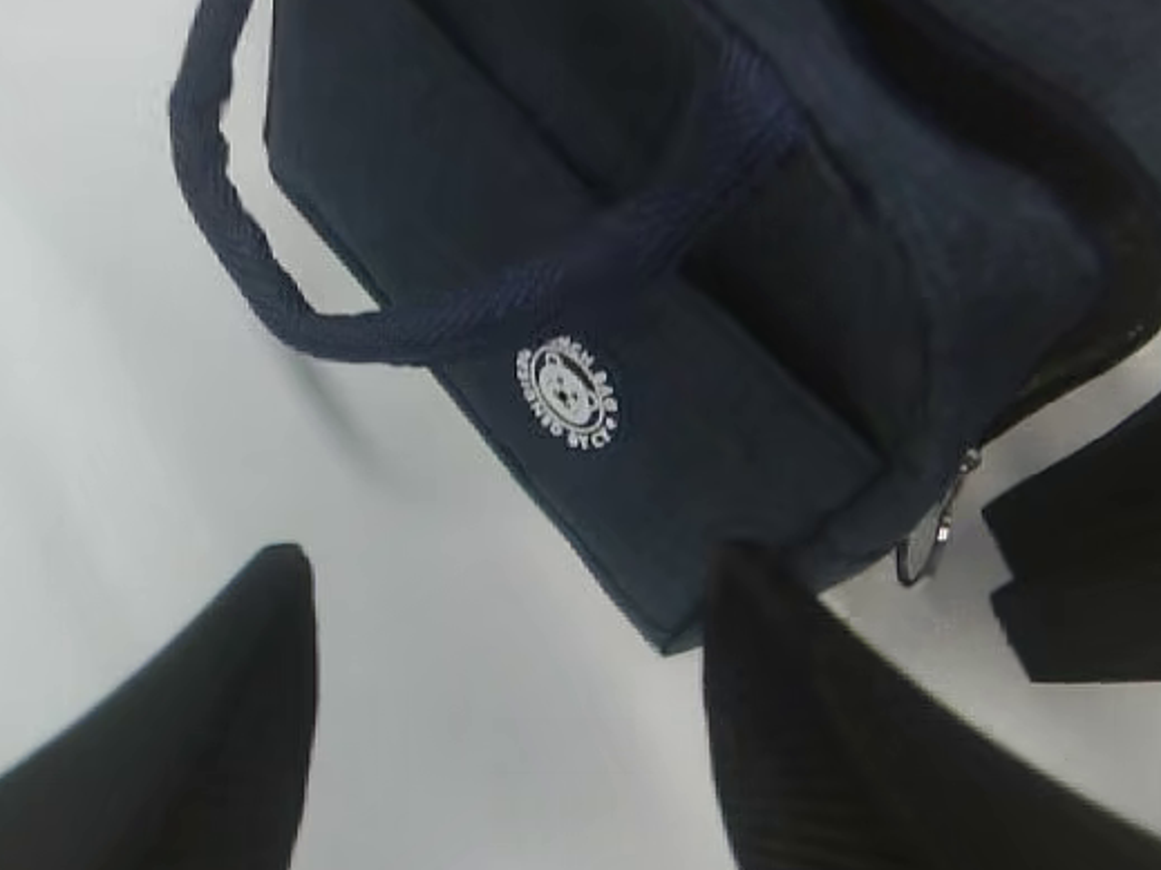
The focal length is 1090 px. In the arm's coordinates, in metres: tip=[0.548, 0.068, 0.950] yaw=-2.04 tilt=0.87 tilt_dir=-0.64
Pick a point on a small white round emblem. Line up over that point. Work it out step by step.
Small white round emblem: pixel (573, 396)
Where the gripper would land: (365, 798)
Gap right in the image ~ 0.038 m
Gap up in the image ~ 0.083 m
Image right, in the arm's axes = (cos(yaw), sin(yaw)) = (cos(-2.04), sin(-2.04)) = (-0.452, -0.892)
Image up, in the arm's axes = (-sin(yaw), cos(yaw)) = (0.892, -0.452)
Move = gap right * image right + gap up * image up = 0.038 * (-0.452, -0.892) + 0.083 * (0.892, -0.452) = (0.057, -0.071) m
Goal = tip + move = (0.548, 0.068) + (0.057, -0.071) = (0.605, -0.003) m
Distance to move = sqrt(0.057**2 + (-0.071)**2) = 0.091 m
Lined up to begin with (within 0.02 m)? 0.091 >= 0.02, so no
